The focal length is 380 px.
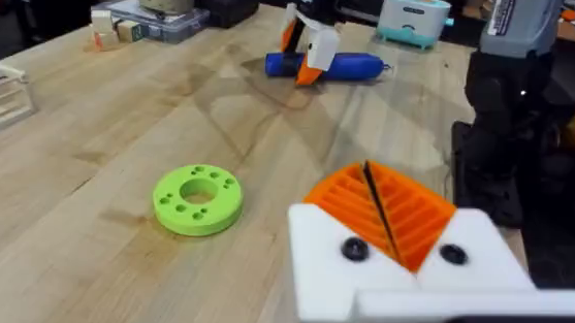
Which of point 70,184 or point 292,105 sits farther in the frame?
point 292,105

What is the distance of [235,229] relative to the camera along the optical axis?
36.6 centimetres

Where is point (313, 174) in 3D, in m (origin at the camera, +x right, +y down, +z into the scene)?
(0.030, 0.016, 0.446)

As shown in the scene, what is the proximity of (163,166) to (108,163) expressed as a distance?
0.06 metres

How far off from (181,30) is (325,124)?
357 mm

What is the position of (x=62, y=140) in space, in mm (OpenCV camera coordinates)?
(-269, -25, 439)

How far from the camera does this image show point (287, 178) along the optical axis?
1.427ft

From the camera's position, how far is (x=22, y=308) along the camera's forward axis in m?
0.28

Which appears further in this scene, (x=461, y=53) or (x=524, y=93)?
(x=461, y=53)

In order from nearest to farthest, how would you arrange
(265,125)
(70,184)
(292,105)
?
(70,184) → (265,125) → (292,105)

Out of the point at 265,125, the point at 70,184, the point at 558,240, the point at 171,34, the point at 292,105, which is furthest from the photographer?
the point at 558,240

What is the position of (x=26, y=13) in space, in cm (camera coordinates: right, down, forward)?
(-169.8, -96.0, 237.3)

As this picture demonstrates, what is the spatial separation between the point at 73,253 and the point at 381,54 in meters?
0.66

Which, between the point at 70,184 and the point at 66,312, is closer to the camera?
the point at 66,312

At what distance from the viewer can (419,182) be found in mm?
459

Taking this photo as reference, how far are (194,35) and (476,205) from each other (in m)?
0.59

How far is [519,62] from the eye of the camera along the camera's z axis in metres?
0.39

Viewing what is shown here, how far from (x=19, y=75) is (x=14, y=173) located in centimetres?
13.6

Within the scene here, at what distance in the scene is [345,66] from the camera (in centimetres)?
63.0

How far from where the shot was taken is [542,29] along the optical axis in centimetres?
37.6

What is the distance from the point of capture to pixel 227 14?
30.39 inches

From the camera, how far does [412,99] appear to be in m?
0.63

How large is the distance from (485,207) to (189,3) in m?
0.64
